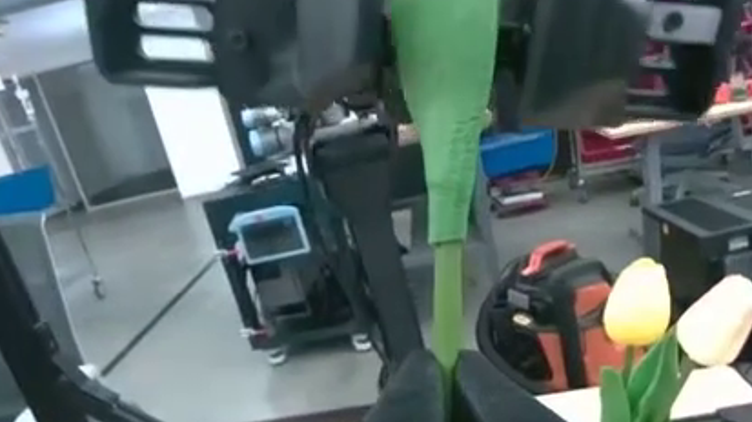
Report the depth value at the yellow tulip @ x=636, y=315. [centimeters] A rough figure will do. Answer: Roughly 32 cm.
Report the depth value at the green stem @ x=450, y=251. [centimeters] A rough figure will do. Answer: Roughly 10 cm.
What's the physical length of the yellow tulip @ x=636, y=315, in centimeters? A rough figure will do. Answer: Roughly 5 cm.
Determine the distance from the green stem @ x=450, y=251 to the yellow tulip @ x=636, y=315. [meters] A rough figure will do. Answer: It's about 0.25 m.
